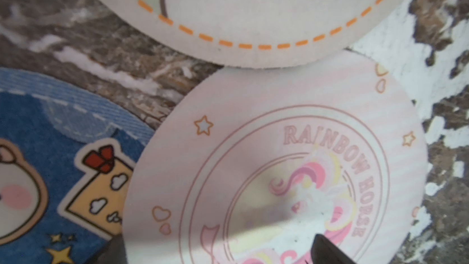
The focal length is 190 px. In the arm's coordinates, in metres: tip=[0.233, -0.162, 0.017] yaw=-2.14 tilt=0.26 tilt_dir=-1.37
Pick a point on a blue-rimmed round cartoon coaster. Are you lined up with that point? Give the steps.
Blue-rimmed round cartoon coaster: at (27, 172)
Where the gripper would land: (217, 230)
Error right in the image ≈ -0.079 m
Error up in the image ≈ 0.040 m
Image right, in the arm's axes = (cos(yaw), sin(yaw)) = (cos(-2.14), sin(-2.14)) = (-0.539, -0.842)
Image up, in the arm's axes = (-sin(yaw), cos(yaw)) = (0.842, -0.539)
Move = error right * image right + error up * image up = -0.079 * (-0.539, -0.842) + 0.040 * (0.842, -0.539) = (0.076, 0.045) m
Target = tip + move = (0.233, -0.162) + (0.076, 0.045) = (0.309, -0.117) m
Length of the move = sqrt(0.076^2 + 0.045^2) = 0.088 m
Lined up (within 0.02 m)? 0.088 >= 0.02, so no
